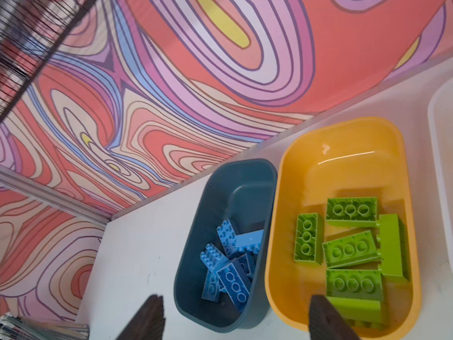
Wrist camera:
Which way does the green brick at x=349, y=251 need to move relative to the camera to reach the teal container at x=240, y=189, farther or closer?
farther
Toward the teal container at x=240, y=189, how far does the yellow-orange container at x=346, y=159 need to go in each camera direction: left/right, up/down, forward/back? Answer in cm.
16.0 left, then 5.5 down, then 12.2 forward
In the picture, would the green brick at x=349, y=251 be moved right or left to get to the teal container at x=240, y=189?
left
